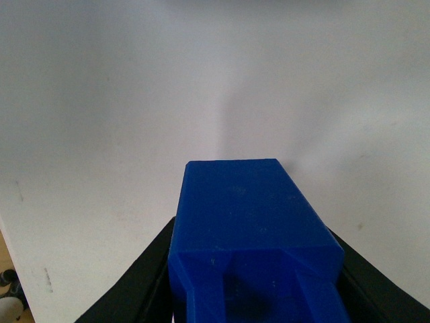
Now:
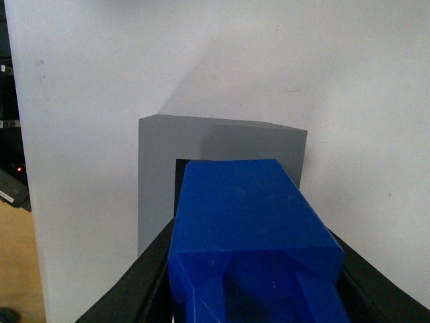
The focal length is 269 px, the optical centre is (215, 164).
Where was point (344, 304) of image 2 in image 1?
on the gripper
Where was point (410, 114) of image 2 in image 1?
out of view
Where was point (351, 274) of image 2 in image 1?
on the gripper
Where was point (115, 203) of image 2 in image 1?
out of view
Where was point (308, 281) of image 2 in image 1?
on the gripper
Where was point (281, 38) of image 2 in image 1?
out of view
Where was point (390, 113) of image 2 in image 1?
out of view
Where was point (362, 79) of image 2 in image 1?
out of view
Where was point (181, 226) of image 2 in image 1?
on the gripper
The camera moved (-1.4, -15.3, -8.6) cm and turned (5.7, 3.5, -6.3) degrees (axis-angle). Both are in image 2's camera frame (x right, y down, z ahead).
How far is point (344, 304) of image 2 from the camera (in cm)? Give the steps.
Match in image 1: it moves with the camera, so can't triangulate
Depth: about 6.9 cm
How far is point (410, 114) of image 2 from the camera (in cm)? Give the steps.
Match in image 1: out of view, so can't triangulate
Depth: about 23.3 cm
